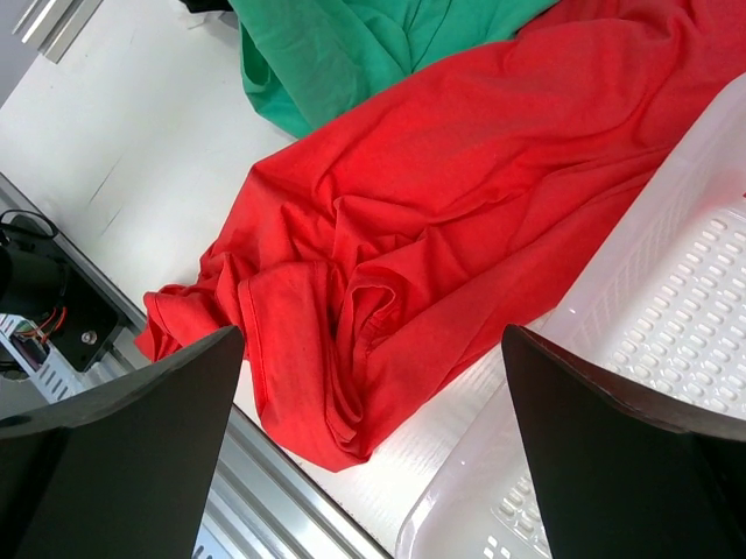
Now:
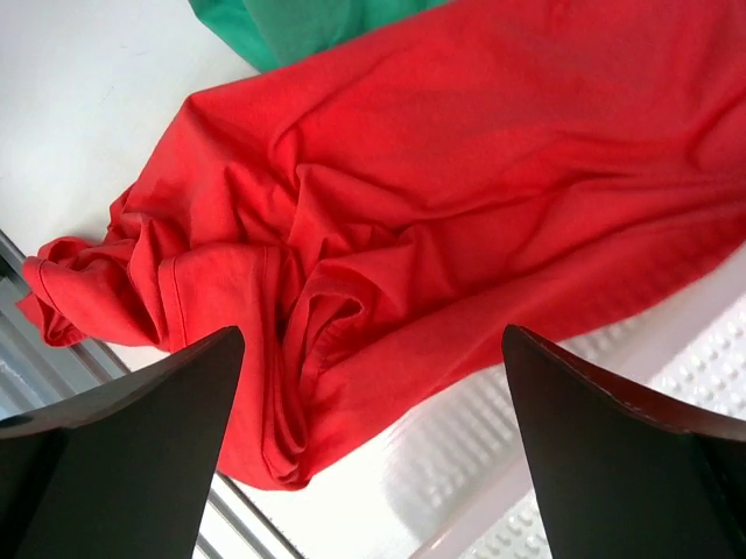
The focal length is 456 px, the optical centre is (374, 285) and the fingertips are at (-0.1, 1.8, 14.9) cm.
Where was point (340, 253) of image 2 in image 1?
[372, 256]
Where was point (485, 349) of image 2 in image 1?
[499, 313]
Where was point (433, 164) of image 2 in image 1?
[433, 180]
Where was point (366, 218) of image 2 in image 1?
[390, 230]
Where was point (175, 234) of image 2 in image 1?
[248, 266]
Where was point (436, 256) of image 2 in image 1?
[448, 249]
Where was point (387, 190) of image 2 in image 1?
[402, 205]
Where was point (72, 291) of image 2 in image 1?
[178, 311]
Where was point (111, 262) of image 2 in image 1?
[203, 293]
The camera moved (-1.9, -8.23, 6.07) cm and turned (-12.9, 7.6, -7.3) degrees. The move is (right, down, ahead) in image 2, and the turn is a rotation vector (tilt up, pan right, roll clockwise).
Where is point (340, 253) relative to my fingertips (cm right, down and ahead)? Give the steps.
In image 1: (372, 256)
Lens distortion: small
With the camera's turn undone = (372, 256) rotated by (12.9, -7.6, 7.3) degrees = (320, 145)
Parallax in y = 145 − 253 = -108 px
Pixels from centre = 145 − 285 = -140 px
Depth = (focal length × move down − pixels from centre × move ahead) ÷ parallax = (456 × (-8.23) − (-140) × 6.07) ÷ (-108) = (-3752.88 − (-849.8)) ÷ (-108) = -2903.08 ÷ (-108) = 26.9 cm
Right of the camera = (x − centre x) × depth ÷ focal length = (340 − 374) × 26.9 ÷ 456 = -2.0 cm
Down from the camera = (y − centre y) × depth ÷ focal length = (253 − 285) × 26.9 ÷ 456 = -1.9 cm
Offset = (right, down, depth) − fingertips = (-2.0, -1.9, 26.9) − (-0.1, 1.8, 14.9) = (-1.9, -3.7, 12.0) cm
Between the fingers? no
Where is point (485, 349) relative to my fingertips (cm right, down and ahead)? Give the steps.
In image 1: (499, 313)
Lens distortion: small
With the camera's turn undone = (499, 313) rotated by (12.9, -7.6, 7.3) degrees = (439, 222)
Parallax in y = 222 − 349 = -127 px
Pixels from centre = 222 − 285 = -63 px
Depth = (focal length × move down − pixels from centre × move ahead) ÷ parallax = (456 × (-8.23) − (-63) × 6.07) ÷ (-127) = (-3752.88 − (-382.41)) ÷ (-127) = -3370.47 ÷ (-127) = 26.5 cm
Right of the camera = (x − centre x) × depth ÷ focal length = (485 − 374) × 26.5 ÷ 456 = 6.5 cm
Down from the camera = (y − centre y) × depth ÷ focal length = (349 − 285) × 26.5 ÷ 456 = 3.7 cm
Offset = (right, down, depth) − fingertips = (6.5, 3.7, 26.5) − (-0.1, 1.8, 14.9) = (6.6, 1.9, 11.6) cm
Between the fingers? no
